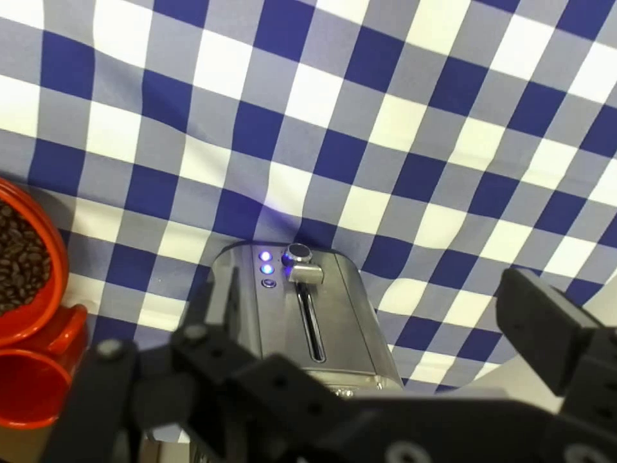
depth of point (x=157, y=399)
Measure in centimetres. 10.8
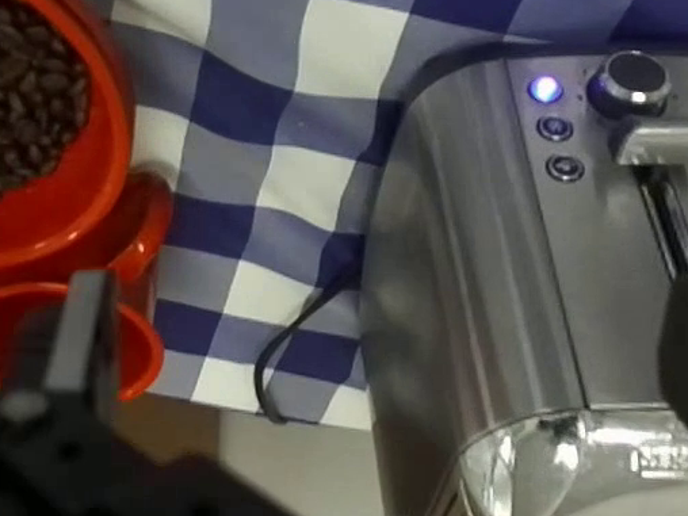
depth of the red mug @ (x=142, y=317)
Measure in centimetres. 43.8
